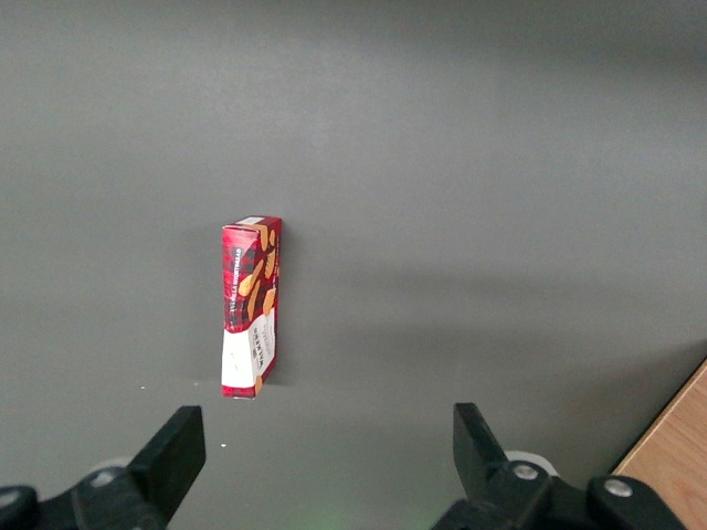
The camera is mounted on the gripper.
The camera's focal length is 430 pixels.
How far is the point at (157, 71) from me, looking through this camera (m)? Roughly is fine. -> 0.49 m
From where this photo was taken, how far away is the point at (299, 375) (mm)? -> 585 mm
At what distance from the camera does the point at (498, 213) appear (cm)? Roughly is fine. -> 53 cm
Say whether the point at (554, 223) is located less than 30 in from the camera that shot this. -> yep
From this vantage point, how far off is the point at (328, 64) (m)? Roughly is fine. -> 0.48 m
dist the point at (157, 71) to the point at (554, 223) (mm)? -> 503 mm
